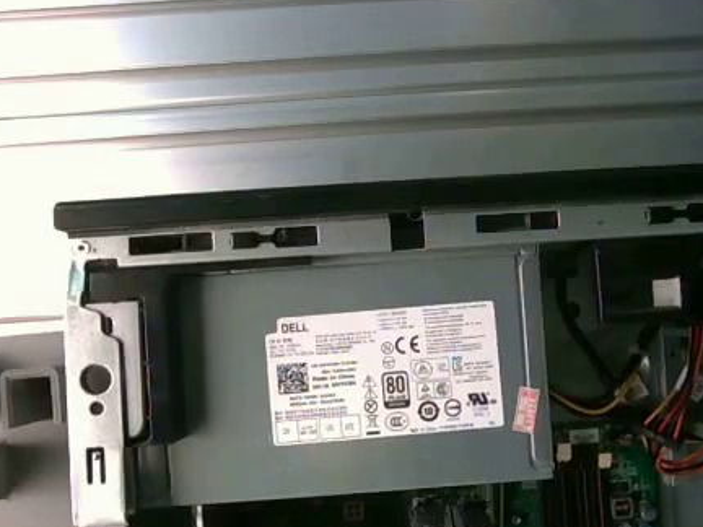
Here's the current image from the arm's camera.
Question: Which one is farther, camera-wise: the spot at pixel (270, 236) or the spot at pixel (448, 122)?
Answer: The spot at pixel (448, 122)

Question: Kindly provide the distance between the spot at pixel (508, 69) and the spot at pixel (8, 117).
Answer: 29.4 cm

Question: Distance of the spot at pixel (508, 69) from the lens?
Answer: 38.0 cm

